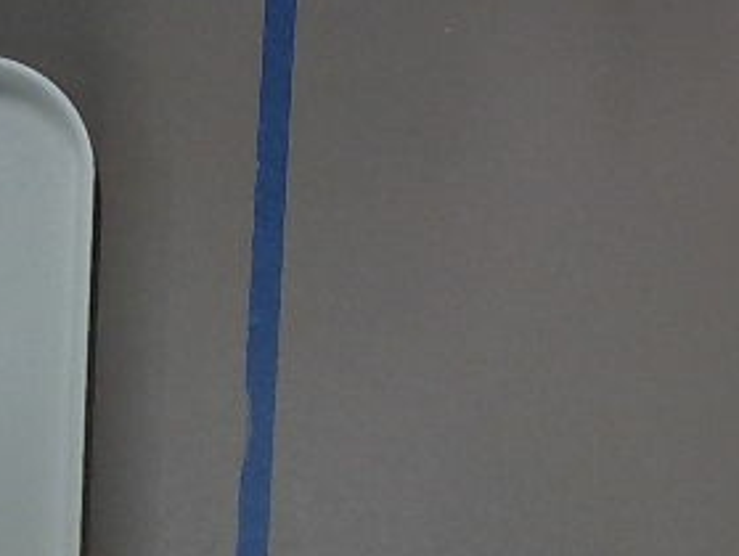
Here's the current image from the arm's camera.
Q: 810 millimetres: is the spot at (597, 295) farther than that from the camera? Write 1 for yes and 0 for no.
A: 0
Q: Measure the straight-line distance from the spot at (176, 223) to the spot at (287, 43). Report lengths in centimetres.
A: approx 6.8 centimetres
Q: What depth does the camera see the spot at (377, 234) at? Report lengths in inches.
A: Depth: 15.6 inches.
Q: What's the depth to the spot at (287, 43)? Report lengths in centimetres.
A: Around 38.9 centimetres.
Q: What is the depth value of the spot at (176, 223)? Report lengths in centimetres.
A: Estimated at 39.4 centimetres.
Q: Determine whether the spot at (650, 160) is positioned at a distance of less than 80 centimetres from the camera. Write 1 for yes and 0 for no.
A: 1
